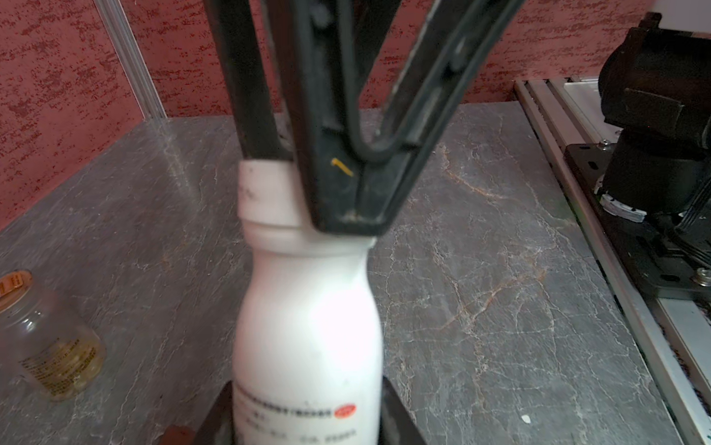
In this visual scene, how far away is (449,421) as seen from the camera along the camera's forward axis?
235 millimetres

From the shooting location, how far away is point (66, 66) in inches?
20.35

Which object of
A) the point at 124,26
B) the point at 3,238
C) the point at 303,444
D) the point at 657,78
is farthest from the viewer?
the point at 124,26

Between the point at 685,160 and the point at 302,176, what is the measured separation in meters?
0.332

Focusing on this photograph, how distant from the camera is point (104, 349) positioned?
27.6 cm

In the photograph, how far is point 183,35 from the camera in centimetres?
61.6

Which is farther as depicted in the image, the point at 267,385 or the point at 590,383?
the point at 590,383

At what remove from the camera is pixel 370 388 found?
7.5cm

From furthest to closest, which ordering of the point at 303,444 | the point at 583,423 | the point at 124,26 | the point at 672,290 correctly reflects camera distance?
the point at 124,26, the point at 672,290, the point at 583,423, the point at 303,444

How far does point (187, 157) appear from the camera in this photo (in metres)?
0.525

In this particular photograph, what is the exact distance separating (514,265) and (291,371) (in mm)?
297

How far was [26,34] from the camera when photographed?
449mm

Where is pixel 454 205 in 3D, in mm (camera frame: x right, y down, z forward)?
(103, -18, 389)

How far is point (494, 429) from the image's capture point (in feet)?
0.761

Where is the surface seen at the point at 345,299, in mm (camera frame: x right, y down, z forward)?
(-3, 15, 72)

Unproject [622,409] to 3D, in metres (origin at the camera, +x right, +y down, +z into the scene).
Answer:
(0.157, 0.104, 0.240)

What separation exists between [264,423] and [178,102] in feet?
2.611

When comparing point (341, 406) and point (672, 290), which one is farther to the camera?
point (672, 290)

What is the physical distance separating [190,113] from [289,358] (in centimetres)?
78.9

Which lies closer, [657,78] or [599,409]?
[599,409]

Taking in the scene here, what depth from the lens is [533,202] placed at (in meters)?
0.384

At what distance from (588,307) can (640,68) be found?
0.542 feet

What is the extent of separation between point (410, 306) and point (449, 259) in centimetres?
6.4
